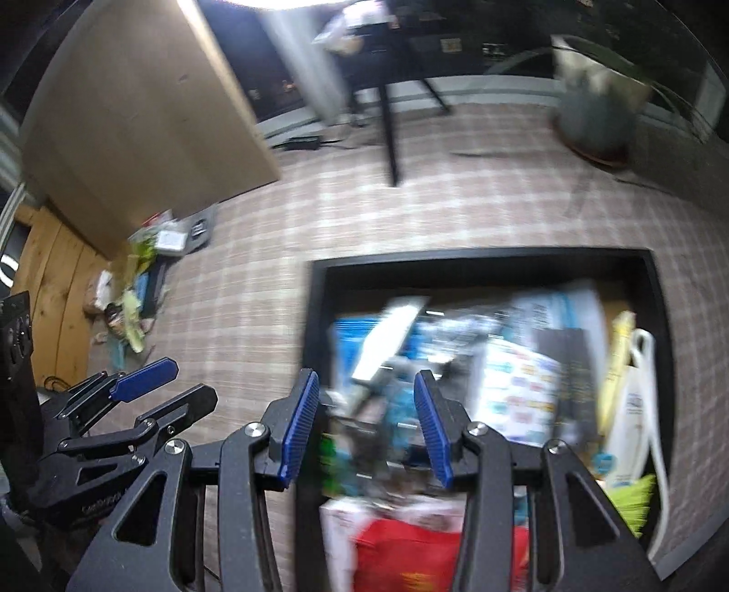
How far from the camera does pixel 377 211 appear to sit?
28.5 centimetres

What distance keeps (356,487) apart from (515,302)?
18.8 cm

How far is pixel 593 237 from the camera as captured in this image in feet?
0.691

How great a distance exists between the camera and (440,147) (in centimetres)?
29.5

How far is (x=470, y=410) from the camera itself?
0.472 feet

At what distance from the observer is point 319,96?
0.318 meters

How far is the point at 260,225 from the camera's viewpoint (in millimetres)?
328

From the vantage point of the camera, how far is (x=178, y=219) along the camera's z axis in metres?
0.395

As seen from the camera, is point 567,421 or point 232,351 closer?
point 567,421

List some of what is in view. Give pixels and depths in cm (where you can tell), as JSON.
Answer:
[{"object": "red pouch", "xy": [401, 547]}, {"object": "white bottle", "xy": [633, 410]}, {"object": "dotted white box", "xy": [520, 391], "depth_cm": 14.0}, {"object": "black tray", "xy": [315, 318], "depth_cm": 21.4}]

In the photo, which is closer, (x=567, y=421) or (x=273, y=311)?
(x=567, y=421)

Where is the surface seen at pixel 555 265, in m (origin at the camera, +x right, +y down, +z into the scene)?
(0.150, -0.029, 0.183)

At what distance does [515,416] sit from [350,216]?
0.245 meters

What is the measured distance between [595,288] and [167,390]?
0.487 meters

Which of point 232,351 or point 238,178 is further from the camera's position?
point 238,178

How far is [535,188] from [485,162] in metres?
0.064

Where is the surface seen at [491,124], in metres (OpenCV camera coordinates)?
(0.167, -0.235, 0.290)

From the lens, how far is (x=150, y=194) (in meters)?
0.342
